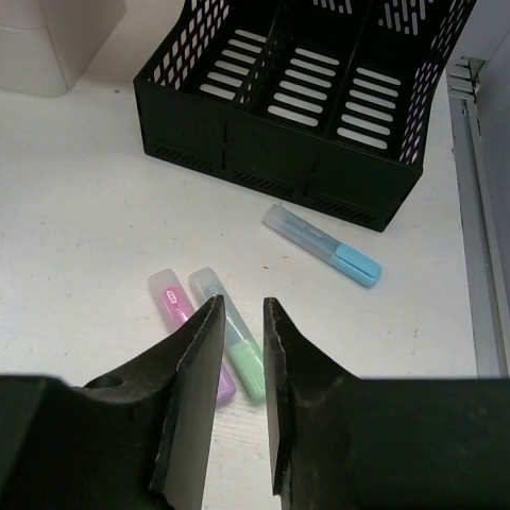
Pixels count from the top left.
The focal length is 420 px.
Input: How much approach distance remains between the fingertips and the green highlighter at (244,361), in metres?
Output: Approximately 0.059 metres.
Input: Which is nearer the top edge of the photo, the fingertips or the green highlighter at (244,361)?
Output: The fingertips are nearer the top of the photo than the green highlighter at (244,361).
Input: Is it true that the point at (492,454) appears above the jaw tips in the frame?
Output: No.
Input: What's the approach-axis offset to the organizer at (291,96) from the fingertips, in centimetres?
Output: Around 37.5 centimetres to go.
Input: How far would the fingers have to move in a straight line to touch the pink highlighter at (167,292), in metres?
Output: About 0.202 metres from the pink highlighter at (167,292).
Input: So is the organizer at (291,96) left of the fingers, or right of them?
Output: My answer: right.
